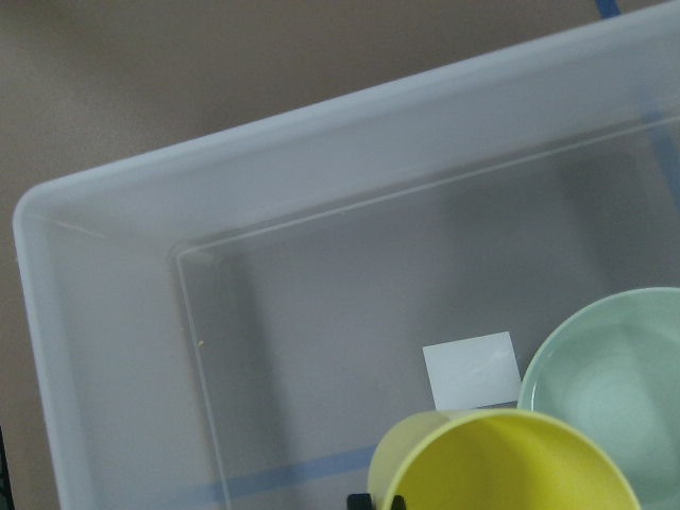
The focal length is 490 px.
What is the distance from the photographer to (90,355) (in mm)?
203

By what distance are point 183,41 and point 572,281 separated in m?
0.263

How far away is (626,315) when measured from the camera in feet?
0.791

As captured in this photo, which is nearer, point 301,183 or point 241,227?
point 301,183

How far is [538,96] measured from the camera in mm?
206

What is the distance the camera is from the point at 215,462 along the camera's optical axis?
26.7cm

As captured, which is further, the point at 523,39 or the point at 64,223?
the point at 523,39

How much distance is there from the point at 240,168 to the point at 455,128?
0.095m

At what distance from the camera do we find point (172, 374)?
25.9 centimetres

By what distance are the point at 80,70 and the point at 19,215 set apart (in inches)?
6.50

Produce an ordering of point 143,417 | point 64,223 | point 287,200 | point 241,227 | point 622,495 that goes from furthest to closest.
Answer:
point 241,227, point 287,200, point 143,417, point 64,223, point 622,495

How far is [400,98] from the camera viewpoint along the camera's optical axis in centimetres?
17.8

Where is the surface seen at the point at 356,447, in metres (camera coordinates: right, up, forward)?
(0.008, -0.099, 0.258)

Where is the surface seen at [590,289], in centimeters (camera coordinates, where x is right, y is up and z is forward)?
(12.8, -1.6, 25.3)

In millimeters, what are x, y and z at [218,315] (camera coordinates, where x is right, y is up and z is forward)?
(-68, -32, 277)

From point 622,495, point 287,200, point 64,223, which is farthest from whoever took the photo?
point 287,200

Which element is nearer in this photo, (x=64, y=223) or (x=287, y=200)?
(x=64, y=223)

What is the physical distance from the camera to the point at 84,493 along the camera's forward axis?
0.594ft

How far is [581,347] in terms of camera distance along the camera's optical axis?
0.247 metres

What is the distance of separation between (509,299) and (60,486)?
0.700ft

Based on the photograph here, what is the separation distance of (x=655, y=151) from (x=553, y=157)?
0.051 meters

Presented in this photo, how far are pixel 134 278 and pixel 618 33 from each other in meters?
0.230

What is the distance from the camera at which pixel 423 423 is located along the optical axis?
0.705 ft
